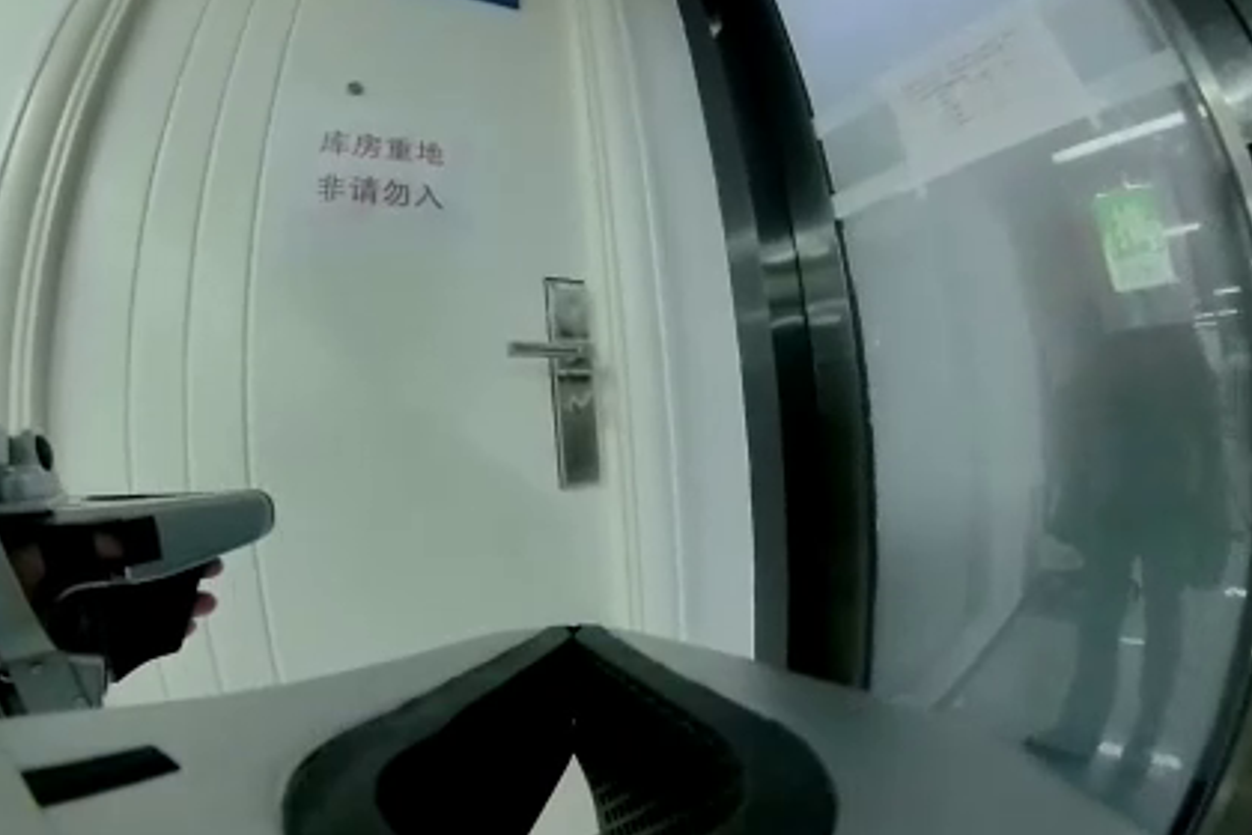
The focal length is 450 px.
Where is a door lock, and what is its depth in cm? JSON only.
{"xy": [564, 427], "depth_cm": 69.6}
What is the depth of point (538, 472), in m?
0.676
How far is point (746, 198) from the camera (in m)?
0.840
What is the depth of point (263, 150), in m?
0.525
